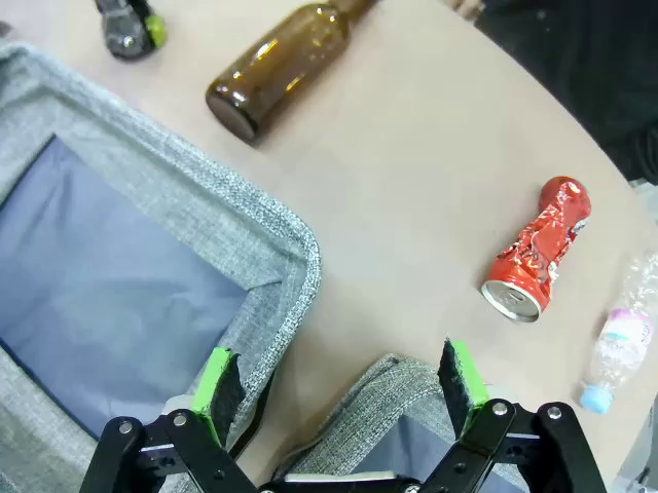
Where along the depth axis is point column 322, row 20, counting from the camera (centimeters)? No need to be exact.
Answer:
approximately 24 centimeters
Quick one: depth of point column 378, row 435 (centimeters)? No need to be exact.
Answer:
approximately 24 centimeters
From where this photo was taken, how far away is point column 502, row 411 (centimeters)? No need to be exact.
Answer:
approximately 9 centimeters
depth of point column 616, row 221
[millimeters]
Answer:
approximately 318 millimeters
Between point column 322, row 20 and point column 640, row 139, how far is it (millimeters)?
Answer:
approximately 482 millimeters
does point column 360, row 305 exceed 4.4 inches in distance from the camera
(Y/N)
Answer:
Y
